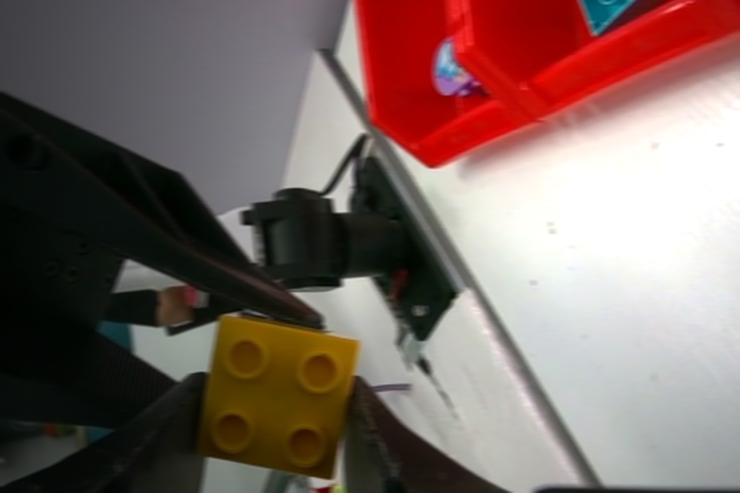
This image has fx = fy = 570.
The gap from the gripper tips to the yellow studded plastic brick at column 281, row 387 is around two centimetres.
